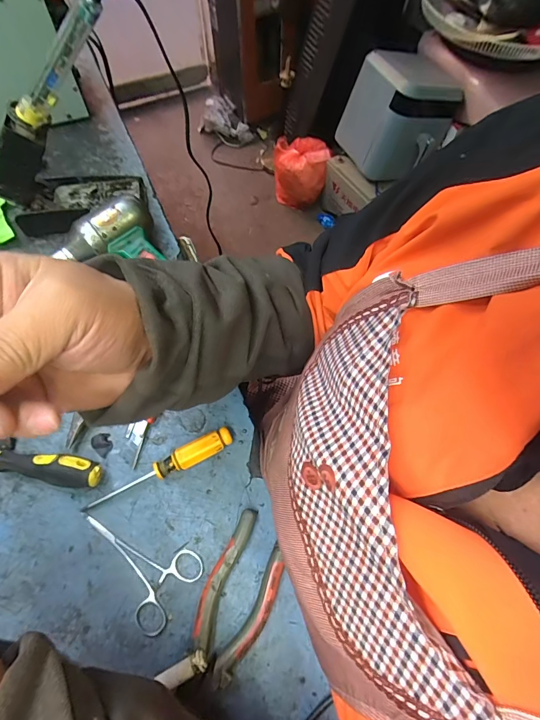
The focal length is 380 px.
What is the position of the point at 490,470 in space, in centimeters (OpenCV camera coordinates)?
(9.2, 4.6, 15.9)

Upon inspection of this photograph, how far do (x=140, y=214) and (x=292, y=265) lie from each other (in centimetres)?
22.7

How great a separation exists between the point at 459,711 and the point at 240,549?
0.21m

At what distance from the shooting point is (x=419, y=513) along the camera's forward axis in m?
0.18

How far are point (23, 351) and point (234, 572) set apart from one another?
273 mm

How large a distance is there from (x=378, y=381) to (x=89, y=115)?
0.71 meters

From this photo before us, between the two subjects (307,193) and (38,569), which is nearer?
(38,569)

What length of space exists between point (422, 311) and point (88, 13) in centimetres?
40.5

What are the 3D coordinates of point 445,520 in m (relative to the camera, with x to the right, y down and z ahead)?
(0.079, 0.072, 0.171)

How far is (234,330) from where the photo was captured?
269 mm

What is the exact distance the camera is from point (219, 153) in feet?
6.09

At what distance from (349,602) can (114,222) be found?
44.3 cm

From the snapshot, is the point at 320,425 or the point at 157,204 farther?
the point at 157,204

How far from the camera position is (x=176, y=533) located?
35.7 cm

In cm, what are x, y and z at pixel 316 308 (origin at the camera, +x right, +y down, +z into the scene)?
(4.2, -4.6, 34.0)

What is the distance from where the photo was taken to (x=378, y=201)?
0.28 metres

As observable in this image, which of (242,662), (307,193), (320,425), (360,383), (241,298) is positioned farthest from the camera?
(307,193)

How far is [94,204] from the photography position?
0.53m

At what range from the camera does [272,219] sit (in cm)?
169.4

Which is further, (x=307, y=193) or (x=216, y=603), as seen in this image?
(x=307, y=193)

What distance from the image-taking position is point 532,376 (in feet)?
0.50

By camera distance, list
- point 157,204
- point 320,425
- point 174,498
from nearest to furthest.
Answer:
point 320,425 < point 174,498 < point 157,204

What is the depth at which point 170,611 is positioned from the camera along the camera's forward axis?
1.083 ft
